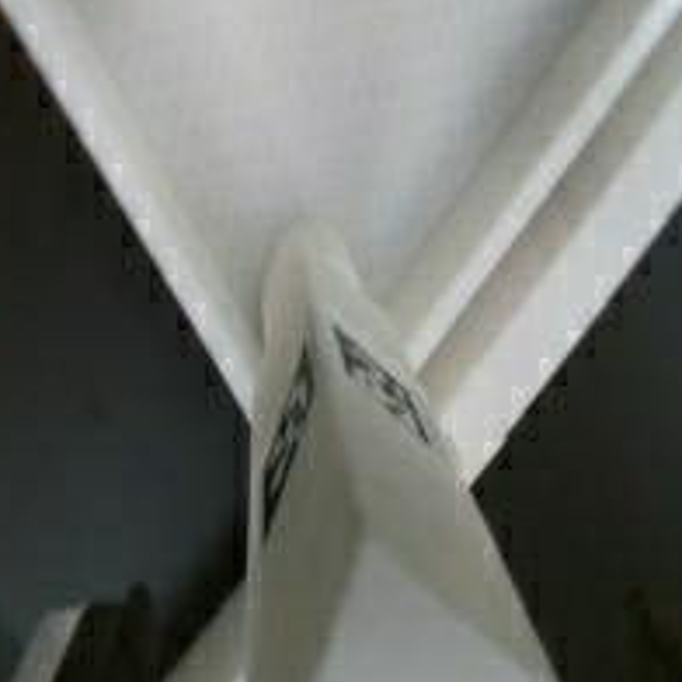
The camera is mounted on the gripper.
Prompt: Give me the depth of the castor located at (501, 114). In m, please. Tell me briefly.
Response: There isn't a castor in this view.

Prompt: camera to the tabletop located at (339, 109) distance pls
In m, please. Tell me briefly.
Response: From the lens, the tabletop located at (339, 109) is about 0.185m away.

